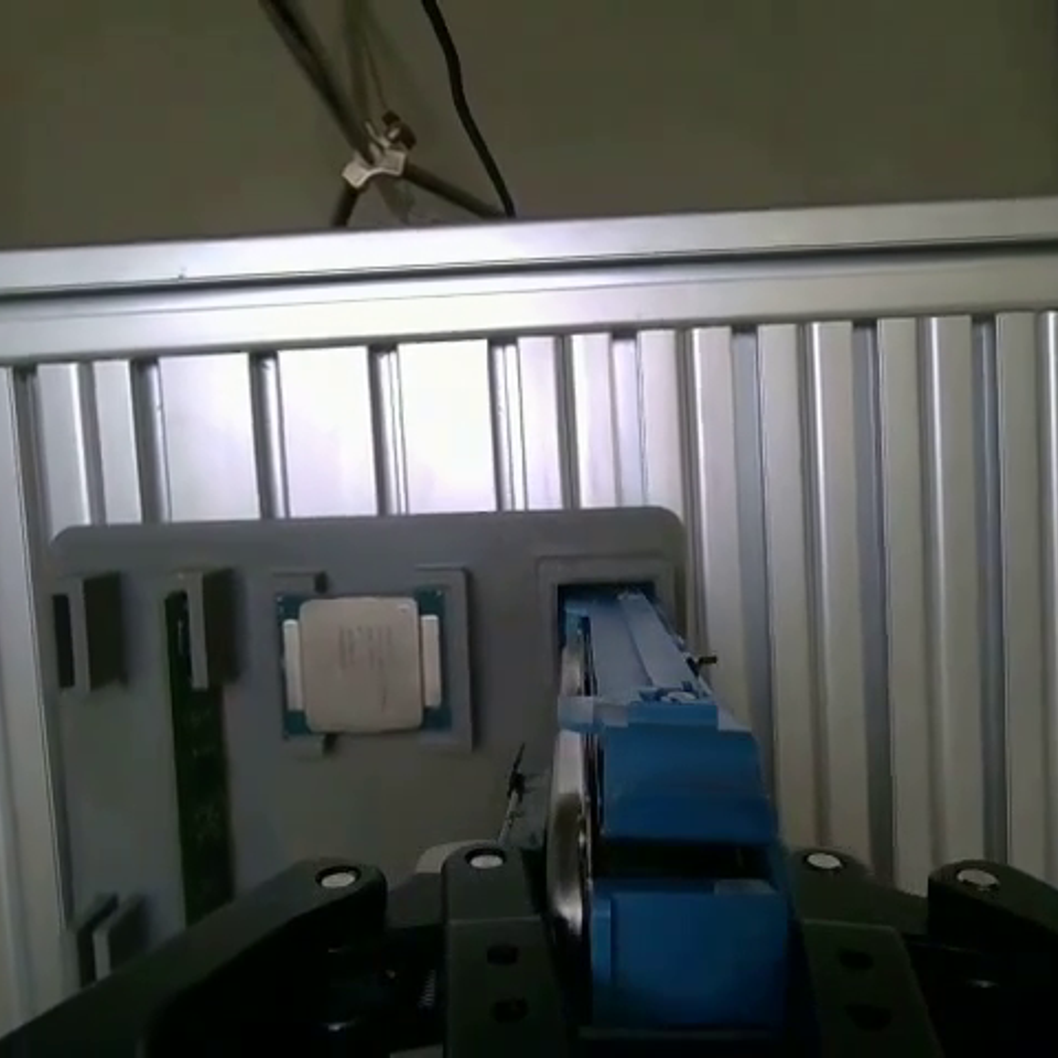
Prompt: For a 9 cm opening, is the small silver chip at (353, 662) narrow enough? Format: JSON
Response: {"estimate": true}

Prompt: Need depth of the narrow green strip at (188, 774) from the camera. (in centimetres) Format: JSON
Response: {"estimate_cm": 26.3}

